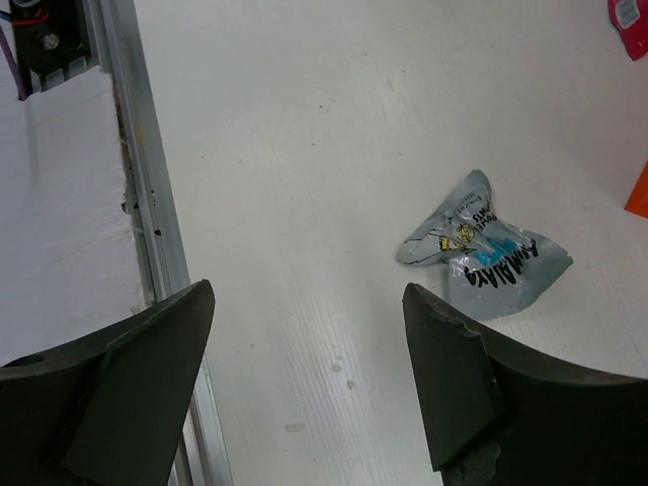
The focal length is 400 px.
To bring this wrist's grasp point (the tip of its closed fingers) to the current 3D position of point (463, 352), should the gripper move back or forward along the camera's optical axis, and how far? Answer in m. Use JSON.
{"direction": "back", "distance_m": 0.062}

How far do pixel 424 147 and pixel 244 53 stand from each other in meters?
0.19

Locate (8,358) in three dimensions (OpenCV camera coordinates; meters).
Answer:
(-0.293, 0.102, 0.364)

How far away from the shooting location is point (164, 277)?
343 mm

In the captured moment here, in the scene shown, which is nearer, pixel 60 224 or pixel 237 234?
pixel 237 234

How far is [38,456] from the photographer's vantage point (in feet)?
0.21

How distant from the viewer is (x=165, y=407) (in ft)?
0.35

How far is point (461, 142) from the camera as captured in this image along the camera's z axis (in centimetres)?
29.8

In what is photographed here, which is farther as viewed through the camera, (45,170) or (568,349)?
(45,170)

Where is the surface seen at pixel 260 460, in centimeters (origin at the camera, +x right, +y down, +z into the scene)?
(-4.7, 15.5, 28.9)

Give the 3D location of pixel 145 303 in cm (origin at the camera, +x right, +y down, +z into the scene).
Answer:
(-15.2, 4.6, 33.6)

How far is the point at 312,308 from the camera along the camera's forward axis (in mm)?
302

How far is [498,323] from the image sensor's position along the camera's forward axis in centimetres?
26.7

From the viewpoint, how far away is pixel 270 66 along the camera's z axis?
35.4cm

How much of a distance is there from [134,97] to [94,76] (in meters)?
0.06

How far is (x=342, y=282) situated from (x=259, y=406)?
112mm

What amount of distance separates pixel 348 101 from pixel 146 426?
292 millimetres

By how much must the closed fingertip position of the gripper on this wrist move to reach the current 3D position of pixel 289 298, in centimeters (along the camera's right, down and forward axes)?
(-2.1, 2.2, 15.9)

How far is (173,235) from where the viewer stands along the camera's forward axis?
0.35 m

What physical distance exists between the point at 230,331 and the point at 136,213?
14.7 centimetres

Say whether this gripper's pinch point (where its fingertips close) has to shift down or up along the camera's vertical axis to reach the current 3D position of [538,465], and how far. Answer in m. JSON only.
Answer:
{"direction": "down", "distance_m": 0.018}

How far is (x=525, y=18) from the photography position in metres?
0.30

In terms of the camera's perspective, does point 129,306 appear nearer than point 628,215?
No

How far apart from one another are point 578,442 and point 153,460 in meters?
0.09

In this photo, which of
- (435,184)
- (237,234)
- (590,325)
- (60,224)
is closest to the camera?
(590,325)

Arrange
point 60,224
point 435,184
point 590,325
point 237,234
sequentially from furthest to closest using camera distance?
point 60,224
point 237,234
point 435,184
point 590,325

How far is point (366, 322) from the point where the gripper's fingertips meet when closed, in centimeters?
15.0
